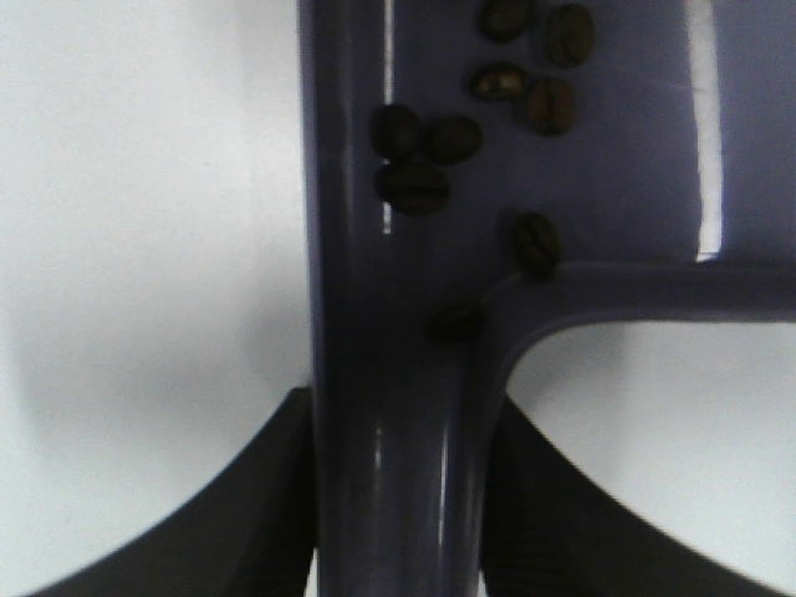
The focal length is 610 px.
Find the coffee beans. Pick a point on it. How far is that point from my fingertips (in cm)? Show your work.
Where the fingertips would meet: at (395, 432), depth ≈ 12.1 cm
Coffee beans: at (455, 141), depth ≈ 12.2 cm
Forward = object depth - fingertip depth = 12.2 - 12.1 = 0.1 cm
Right of the fingertips ≈ 1.2 cm
Down from the fingertips ≈ -5.8 cm
Total distance = √(forward² + right² + down²) = √(0.1² + 1.2² + (-5.8)²) = 5.9 cm
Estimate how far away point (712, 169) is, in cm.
13.3
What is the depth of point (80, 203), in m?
0.13
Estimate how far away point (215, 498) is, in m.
0.08
